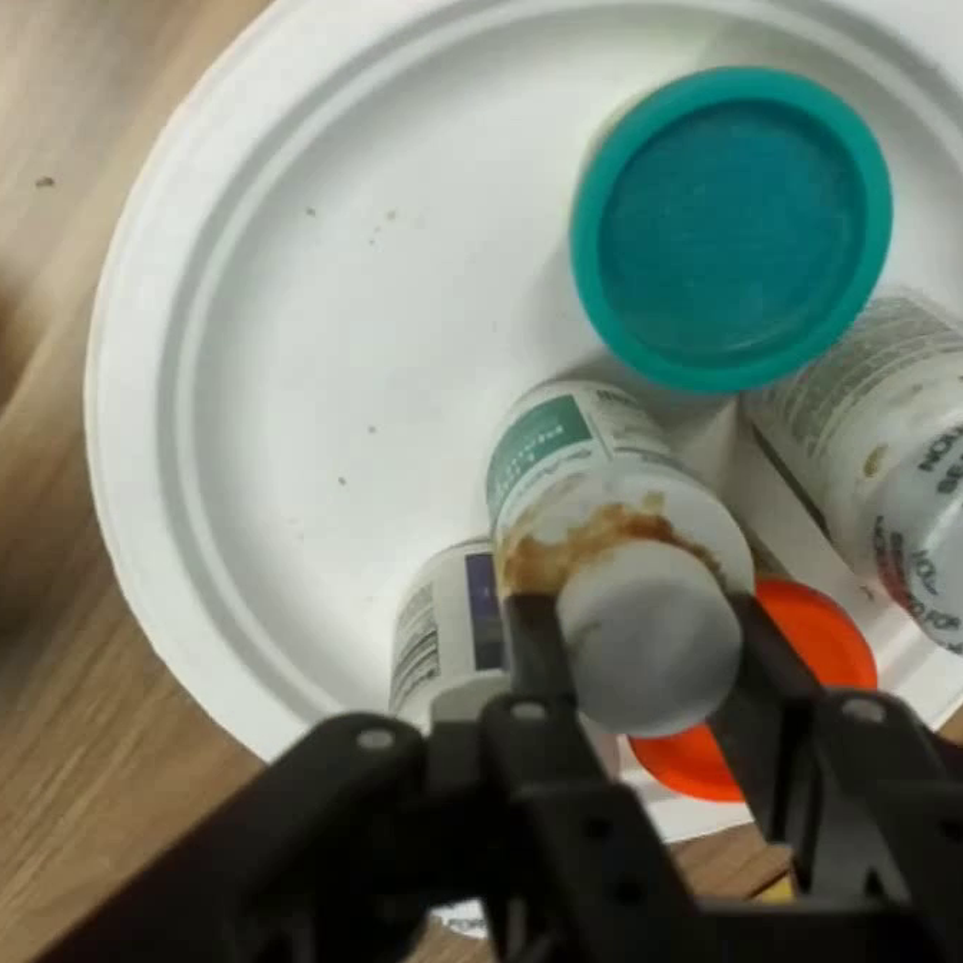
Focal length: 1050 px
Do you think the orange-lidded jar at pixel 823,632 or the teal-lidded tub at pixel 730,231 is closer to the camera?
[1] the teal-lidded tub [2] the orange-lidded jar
[1] the teal-lidded tub
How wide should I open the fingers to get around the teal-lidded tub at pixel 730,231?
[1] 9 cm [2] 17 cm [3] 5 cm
[3] 5 cm
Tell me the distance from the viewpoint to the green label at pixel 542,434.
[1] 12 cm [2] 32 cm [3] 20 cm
[3] 20 cm
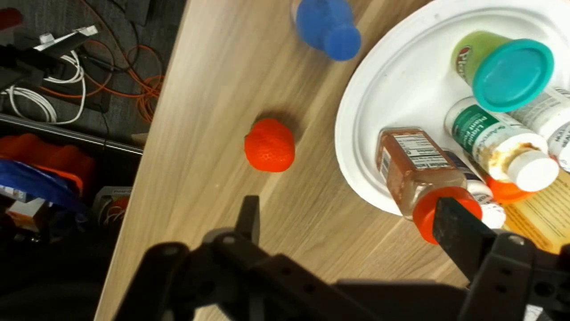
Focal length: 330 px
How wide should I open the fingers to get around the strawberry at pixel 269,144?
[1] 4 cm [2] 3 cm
[1] 4 cm
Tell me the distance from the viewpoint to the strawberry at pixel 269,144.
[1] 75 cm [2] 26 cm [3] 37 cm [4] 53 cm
[2] 26 cm
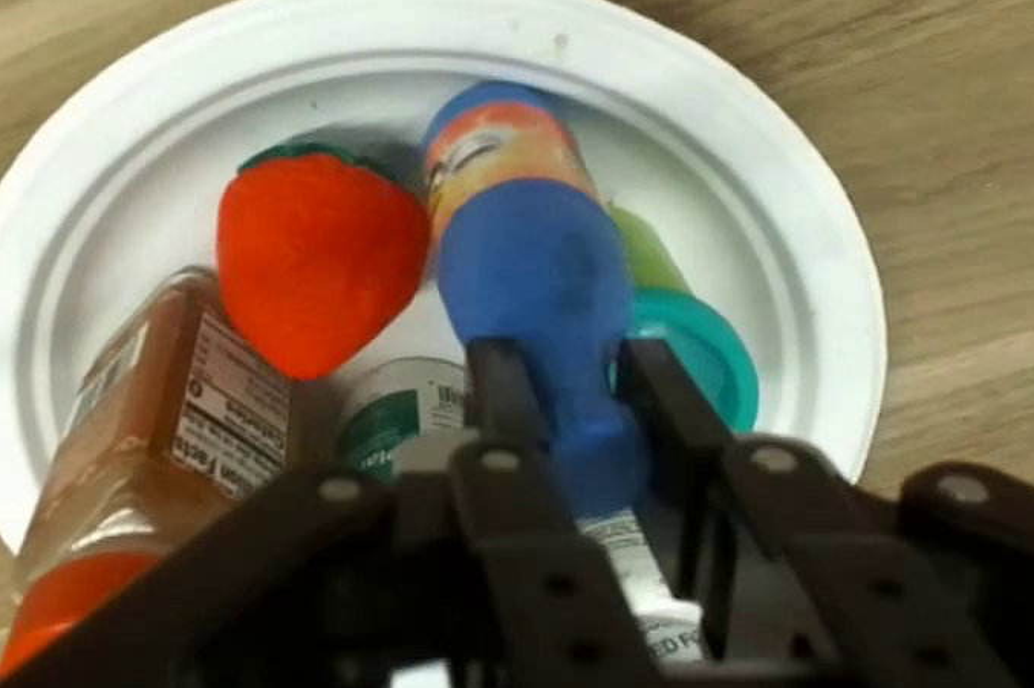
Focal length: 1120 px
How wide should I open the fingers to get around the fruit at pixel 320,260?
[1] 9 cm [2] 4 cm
[2] 4 cm
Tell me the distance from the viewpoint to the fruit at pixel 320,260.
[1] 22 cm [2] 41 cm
[1] 22 cm
